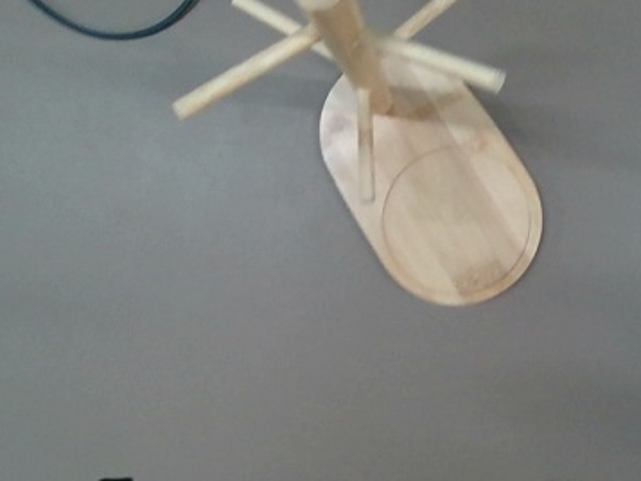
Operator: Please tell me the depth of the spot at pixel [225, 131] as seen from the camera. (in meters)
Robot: I'd estimate 0.597 meters.
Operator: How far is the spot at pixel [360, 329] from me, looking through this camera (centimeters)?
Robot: Its depth is about 58.2 centimeters.
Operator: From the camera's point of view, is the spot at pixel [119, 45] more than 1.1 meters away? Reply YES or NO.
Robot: NO
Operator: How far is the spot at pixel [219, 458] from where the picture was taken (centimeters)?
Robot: Estimated at 60.4 centimeters.
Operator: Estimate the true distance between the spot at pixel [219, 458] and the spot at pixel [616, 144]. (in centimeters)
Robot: My estimate is 42.4 centimeters.
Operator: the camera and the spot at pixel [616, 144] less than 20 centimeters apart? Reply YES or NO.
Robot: NO
